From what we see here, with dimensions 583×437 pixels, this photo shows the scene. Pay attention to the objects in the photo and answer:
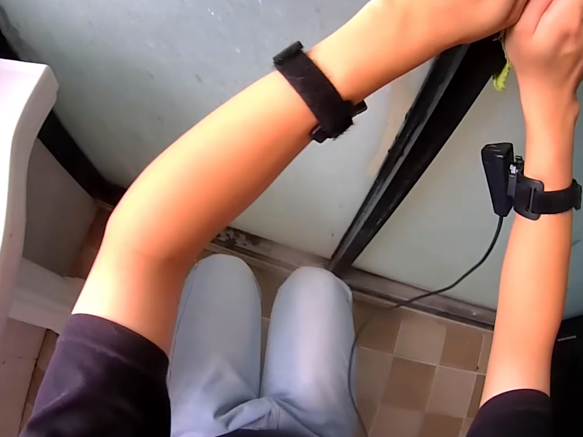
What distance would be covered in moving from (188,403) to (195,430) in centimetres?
4.8

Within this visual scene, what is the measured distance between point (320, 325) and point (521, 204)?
43.3 cm

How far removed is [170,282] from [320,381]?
42.4 cm

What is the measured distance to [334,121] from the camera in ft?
0.705

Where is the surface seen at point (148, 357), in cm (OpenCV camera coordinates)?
(-9.4, 9.1, 19.8)

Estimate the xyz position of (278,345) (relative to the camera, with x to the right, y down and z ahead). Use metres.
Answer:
(-0.024, 0.239, 0.616)

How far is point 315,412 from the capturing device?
522mm

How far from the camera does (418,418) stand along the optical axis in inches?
33.49

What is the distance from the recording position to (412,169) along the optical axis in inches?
15.30

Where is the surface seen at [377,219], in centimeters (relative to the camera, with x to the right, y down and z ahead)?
(13.6, 0.1, 53.4)

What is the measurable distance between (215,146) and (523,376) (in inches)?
12.82

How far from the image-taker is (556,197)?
222 millimetres

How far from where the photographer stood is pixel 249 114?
0.709 feet

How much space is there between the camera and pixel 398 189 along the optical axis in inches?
17.24

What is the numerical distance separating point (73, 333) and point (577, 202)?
39.7 cm

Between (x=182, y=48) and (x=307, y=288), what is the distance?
472 mm

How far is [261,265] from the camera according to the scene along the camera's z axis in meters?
0.945

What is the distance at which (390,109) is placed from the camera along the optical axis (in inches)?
14.74
